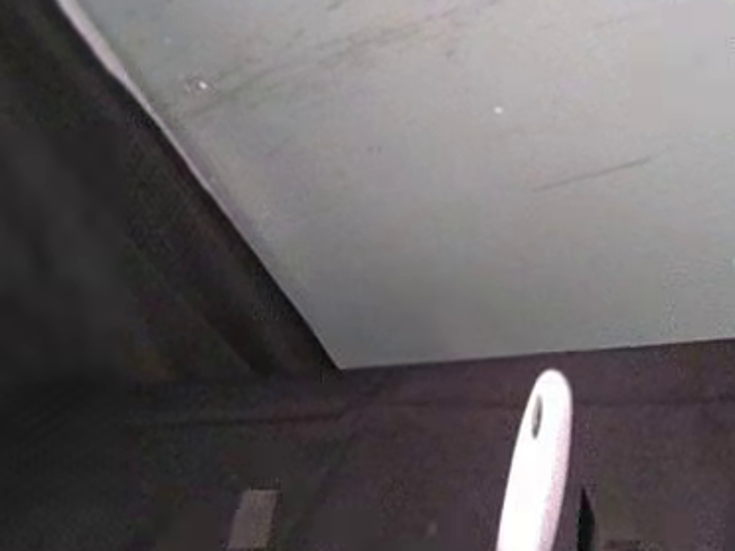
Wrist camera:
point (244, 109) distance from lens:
0.87 m
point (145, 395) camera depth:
0.73 m
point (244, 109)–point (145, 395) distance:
0.34 m
